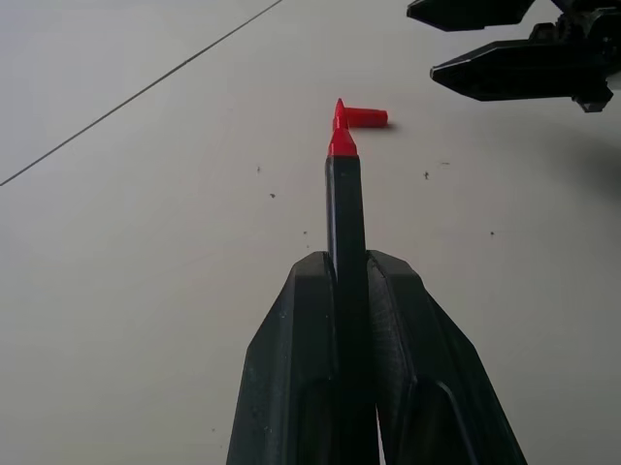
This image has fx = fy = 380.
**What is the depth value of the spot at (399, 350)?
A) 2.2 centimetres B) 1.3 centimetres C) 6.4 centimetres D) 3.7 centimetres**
C)

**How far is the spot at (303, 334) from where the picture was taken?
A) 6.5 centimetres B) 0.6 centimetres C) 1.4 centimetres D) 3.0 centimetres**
A)

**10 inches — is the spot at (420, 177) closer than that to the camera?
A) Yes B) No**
A)

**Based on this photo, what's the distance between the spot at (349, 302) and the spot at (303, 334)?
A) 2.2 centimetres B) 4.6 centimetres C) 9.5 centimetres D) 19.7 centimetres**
A)

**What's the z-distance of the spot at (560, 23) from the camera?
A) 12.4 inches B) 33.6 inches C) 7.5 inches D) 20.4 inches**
C)

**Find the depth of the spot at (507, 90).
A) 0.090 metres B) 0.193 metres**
B)

